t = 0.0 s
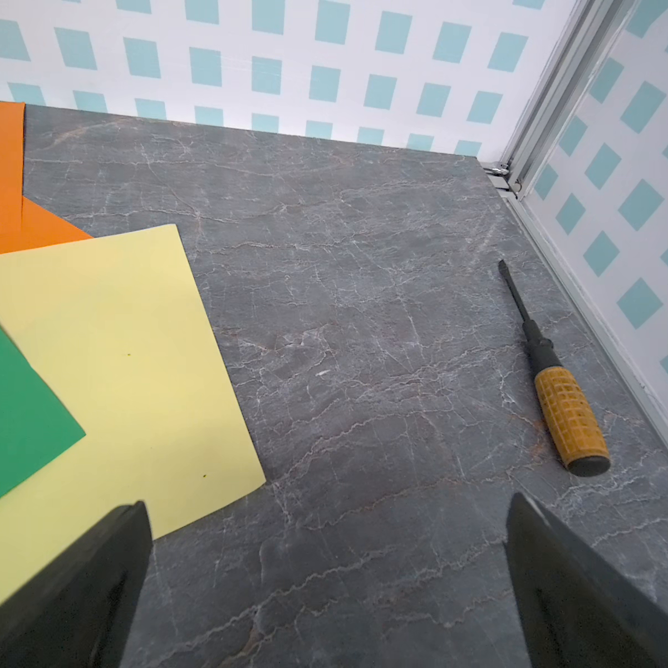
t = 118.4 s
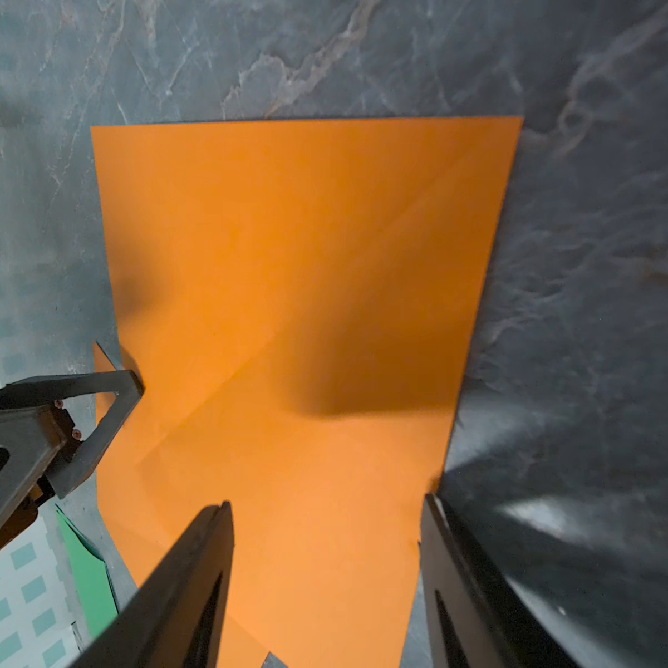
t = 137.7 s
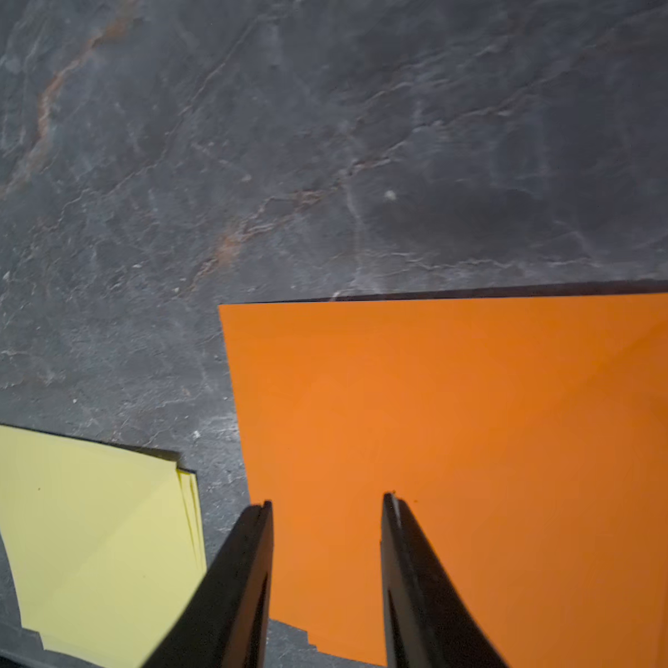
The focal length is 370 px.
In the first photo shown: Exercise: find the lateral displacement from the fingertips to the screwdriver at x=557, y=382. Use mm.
139 mm to the right
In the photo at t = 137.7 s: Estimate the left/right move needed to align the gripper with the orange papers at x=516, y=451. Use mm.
85 mm to the right
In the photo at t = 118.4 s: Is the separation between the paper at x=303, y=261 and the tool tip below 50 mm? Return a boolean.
False
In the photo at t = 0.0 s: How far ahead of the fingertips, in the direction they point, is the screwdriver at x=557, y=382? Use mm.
122 mm
